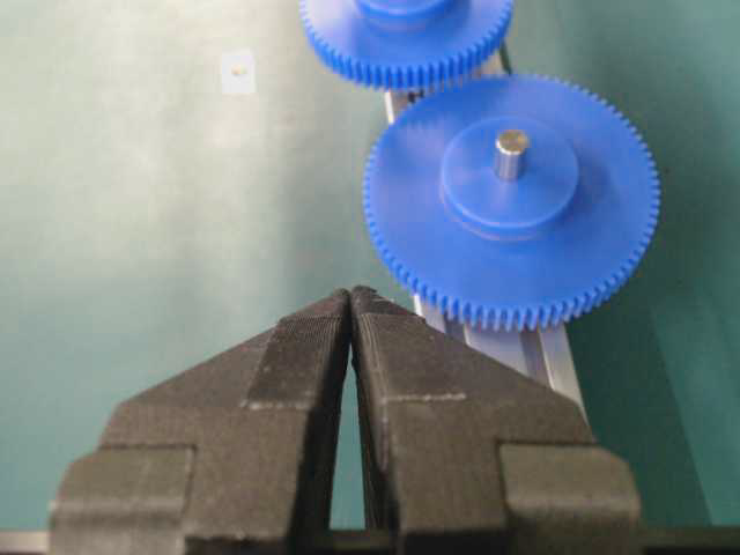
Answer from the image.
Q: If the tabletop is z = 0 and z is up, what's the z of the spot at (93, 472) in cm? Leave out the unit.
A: 25.1
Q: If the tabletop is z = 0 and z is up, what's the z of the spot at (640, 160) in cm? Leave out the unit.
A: 5.1
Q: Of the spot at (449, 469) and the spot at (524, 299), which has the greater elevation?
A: spot at (449, 469)
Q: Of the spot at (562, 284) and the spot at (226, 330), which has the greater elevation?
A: spot at (562, 284)
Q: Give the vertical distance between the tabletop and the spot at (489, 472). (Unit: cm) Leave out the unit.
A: 24.6
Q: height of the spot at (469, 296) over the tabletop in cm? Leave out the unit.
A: 4.9
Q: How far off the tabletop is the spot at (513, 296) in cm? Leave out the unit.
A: 4.9
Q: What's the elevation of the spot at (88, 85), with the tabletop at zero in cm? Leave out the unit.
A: 0.0
